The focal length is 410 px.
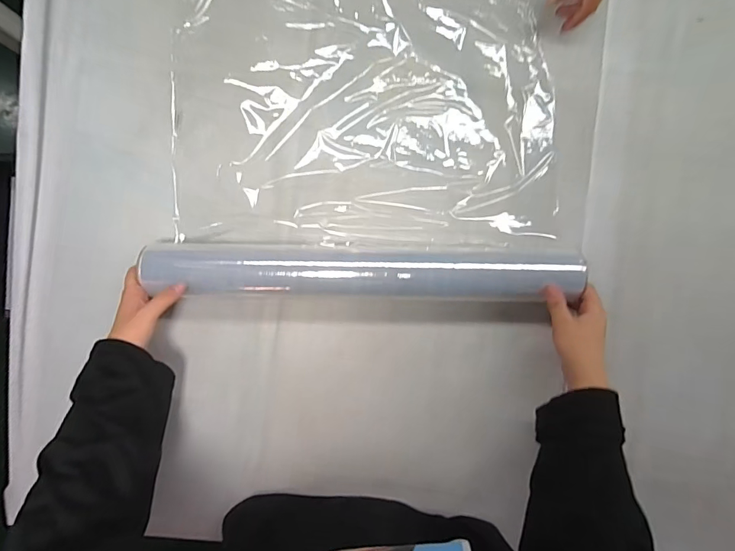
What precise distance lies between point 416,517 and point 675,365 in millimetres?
392

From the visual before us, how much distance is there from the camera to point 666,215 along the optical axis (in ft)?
1.775

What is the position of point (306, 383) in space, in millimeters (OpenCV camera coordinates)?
(-79, 141, 529)

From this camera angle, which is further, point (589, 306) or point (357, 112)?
point (357, 112)

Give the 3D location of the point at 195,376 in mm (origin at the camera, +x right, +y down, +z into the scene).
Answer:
(-219, 128, 520)

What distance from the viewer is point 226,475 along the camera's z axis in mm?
515

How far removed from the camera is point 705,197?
0.552m

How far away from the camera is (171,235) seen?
516 mm

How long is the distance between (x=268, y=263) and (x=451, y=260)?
0.689 feet

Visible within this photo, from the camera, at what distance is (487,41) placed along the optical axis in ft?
1.662

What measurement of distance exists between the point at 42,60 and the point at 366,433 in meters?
0.614

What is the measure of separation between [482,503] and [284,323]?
1.081 ft

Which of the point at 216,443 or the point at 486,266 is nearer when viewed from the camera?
the point at 486,266

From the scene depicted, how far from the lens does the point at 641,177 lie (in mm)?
530

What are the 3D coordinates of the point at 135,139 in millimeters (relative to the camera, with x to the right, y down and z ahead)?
(-290, -171, 512)

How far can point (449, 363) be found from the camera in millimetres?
534

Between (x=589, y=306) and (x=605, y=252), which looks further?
(x=605, y=252)

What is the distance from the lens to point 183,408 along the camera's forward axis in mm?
519

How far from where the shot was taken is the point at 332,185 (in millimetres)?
522

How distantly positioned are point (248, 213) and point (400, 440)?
13.66 inches

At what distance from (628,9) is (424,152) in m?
0.323
